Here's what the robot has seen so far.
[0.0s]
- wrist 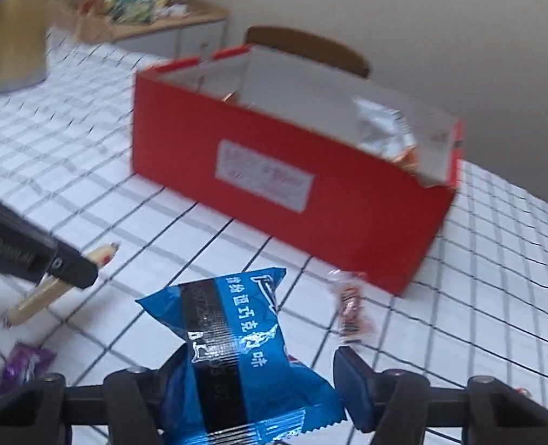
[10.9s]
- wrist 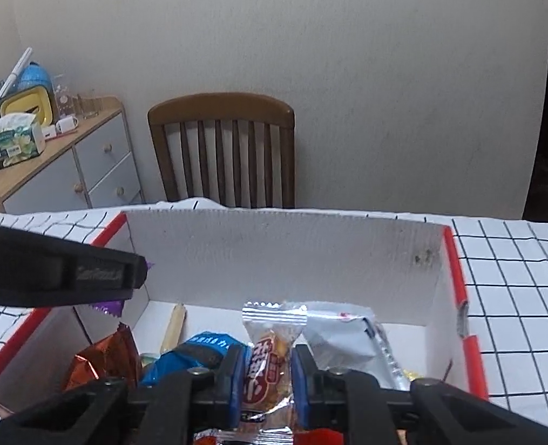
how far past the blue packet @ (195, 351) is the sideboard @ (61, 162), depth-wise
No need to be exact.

0.61 meters

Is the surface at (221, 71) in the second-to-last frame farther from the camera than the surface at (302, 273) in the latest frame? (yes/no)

yes

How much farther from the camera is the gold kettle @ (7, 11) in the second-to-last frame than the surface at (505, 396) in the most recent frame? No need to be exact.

0.18 meters

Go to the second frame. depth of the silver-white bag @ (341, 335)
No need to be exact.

0.20 meters

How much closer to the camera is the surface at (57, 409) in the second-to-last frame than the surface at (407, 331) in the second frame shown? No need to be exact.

0.26 meters

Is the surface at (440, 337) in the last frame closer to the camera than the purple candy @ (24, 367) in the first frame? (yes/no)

no

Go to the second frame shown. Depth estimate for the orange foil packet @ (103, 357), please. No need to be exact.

0.25 meters

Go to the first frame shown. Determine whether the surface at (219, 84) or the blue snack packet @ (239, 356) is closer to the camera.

the blue snack packet @ (239, 356)

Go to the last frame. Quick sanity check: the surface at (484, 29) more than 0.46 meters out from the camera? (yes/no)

yes

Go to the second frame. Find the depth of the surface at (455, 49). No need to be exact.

0.95 meters

